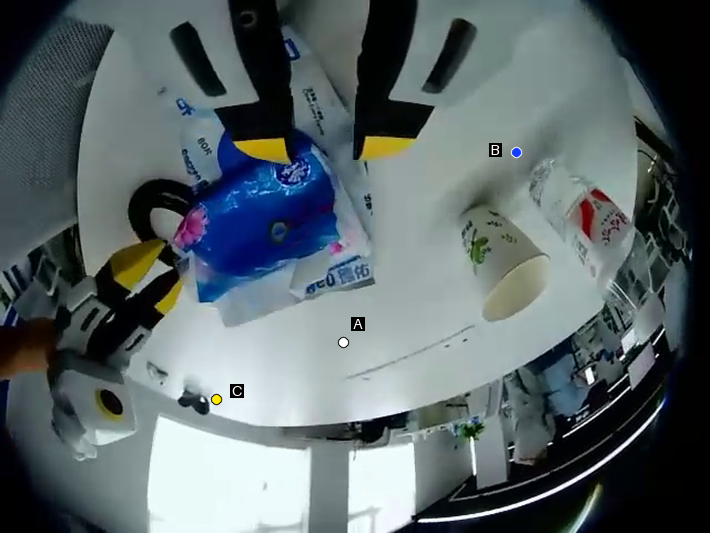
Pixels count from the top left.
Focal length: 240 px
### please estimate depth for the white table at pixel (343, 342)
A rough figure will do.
336 millimeters

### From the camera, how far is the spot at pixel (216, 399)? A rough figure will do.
775 millimeters

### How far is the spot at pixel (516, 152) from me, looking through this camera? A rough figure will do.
136 millimeters

